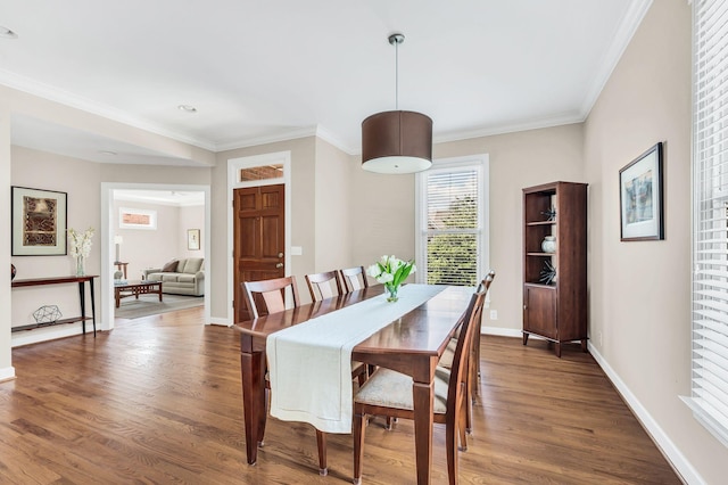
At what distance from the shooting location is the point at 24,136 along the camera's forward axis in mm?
3797

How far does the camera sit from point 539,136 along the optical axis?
13.6ft

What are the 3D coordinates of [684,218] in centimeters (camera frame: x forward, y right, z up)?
(176, 161, 12)

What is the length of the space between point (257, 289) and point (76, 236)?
13.2 feet

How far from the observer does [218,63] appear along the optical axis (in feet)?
9.47

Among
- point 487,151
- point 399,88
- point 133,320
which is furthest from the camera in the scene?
point 133,320

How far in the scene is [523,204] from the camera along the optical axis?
4.01 meters

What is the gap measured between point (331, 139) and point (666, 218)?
3709mm

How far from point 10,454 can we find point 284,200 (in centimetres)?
329

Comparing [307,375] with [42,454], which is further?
[42,454]

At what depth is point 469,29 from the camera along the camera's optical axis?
8.04ft

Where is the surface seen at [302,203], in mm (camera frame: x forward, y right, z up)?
(4469, -789, 499)

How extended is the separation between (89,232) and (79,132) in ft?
5.31

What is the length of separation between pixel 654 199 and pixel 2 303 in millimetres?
4942

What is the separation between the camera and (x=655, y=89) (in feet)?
6.73

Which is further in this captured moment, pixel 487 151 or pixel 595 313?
pixel 487 151

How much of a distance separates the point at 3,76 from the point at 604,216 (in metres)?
5.31

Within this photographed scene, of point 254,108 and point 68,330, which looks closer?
point 254,108

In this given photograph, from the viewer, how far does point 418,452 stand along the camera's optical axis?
1.43m

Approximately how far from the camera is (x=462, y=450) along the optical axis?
196 cm

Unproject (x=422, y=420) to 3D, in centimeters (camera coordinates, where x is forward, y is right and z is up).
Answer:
(142, 24, -72)

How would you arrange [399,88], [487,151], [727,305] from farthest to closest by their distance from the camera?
[487,151], [399,88], [727,305]

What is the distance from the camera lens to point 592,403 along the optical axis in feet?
8.30
